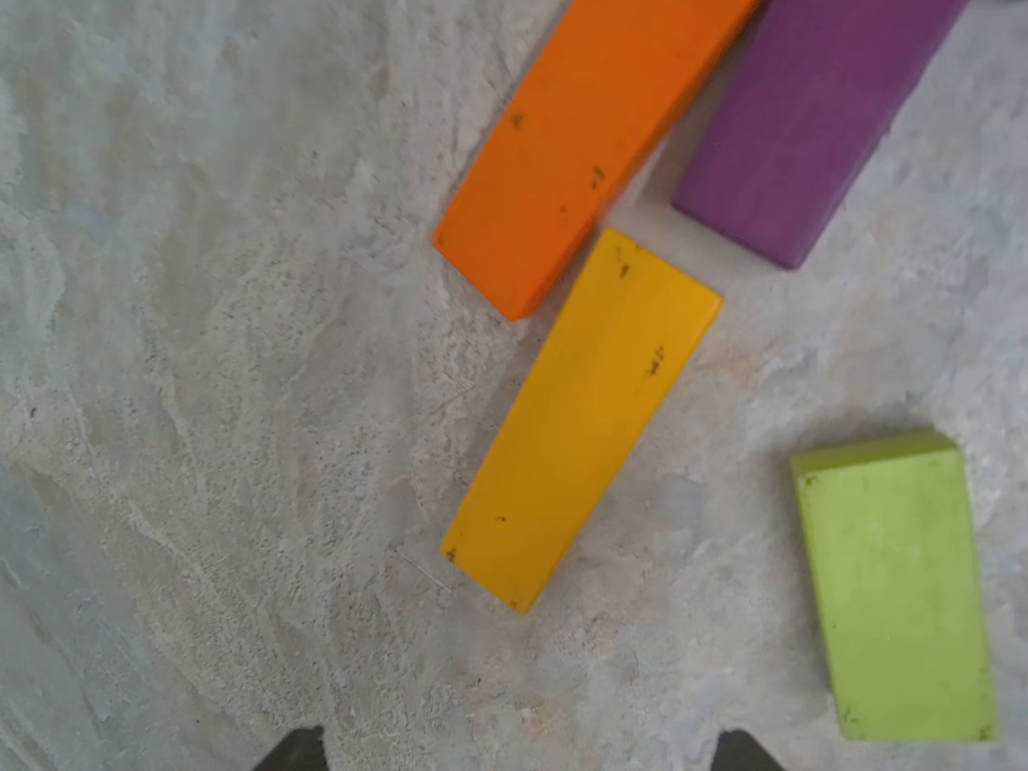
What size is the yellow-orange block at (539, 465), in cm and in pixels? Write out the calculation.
Physical size: about 8.8 cm
Edges: (470, 577), (667, 263)
Apparent size = sqrt((667 - 470)^2 + (577 - 263)^2) = 371 px
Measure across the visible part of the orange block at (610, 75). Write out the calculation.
Physical size: about 3.0 cm
Edges: (551, 36), (676, 119)
Apparent size = sqrt((676 - 551)^2 + (119 - 36)^2) = 150 px
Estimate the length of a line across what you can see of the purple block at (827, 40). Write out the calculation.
Physical size: about 2.9 cm
Edges: (770, 4), (909, 92)
Apparent size = sqrt((909 - 770)^2 + (92 - 4)^2) = 165 px
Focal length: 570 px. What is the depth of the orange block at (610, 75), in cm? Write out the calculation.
Distance = focal length * physical size / apparent size = 570 * 3.0 / 150 = 11.4 cm
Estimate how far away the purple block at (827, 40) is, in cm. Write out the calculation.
Distance = focal length * physical size / apparent size = 570 * 2.9 / 165 = 10.0 cm
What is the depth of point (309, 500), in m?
0.18
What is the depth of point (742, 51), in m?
0.12
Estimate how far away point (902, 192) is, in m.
0.11
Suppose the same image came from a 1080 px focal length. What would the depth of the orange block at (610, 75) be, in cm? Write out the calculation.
Distance = focal length * physical size / apparent size = 1080 * 3.0 / 150 = 21.6 cm
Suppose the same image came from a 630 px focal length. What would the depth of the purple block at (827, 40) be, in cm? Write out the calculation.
Distance = focal length * physical size / apparent size = 630 * 2.9 / 165 = 11.1 cm
